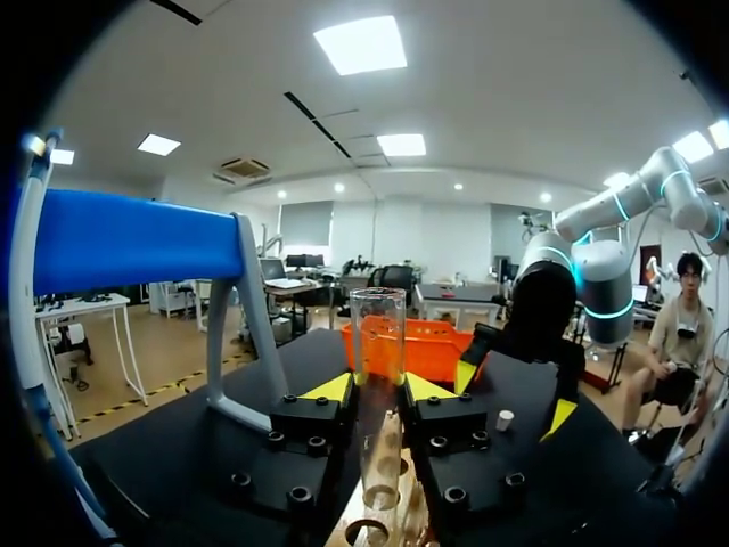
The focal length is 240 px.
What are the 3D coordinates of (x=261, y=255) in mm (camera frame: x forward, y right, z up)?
(2987, -1554, 401)

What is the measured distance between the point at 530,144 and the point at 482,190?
190.4 cm

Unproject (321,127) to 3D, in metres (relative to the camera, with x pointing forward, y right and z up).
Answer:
(2.411, -0.663, 1.911)

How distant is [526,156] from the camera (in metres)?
2.568

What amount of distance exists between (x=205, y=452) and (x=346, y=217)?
5.533m

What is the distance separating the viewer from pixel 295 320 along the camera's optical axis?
2.672 meters

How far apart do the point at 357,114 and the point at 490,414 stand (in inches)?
110.98

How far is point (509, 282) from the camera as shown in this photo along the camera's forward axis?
14.074 ft

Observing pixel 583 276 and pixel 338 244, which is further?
pixel 338 244

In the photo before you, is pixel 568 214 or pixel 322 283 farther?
pixel 322 283

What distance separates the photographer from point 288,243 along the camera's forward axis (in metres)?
5.744

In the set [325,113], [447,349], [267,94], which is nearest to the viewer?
[447,349]

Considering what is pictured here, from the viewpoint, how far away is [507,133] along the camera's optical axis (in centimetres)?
214.5

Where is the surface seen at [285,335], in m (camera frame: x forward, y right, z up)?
(2.504, -1.010, -0.553)

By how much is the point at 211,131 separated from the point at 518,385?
3597mm

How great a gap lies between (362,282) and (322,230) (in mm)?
2243

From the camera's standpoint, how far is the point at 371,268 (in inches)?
192.74

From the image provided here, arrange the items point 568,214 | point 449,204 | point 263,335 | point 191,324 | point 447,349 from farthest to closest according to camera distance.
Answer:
point 449,204 > point 191,324 > point 568,214 > point 447,349 > point 263,335

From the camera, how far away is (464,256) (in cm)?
499.9

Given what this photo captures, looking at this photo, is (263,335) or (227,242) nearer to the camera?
(227,242)

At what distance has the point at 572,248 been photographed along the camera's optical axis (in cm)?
31.2

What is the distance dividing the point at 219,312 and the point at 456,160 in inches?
149.26

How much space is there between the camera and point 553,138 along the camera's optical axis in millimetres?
1897
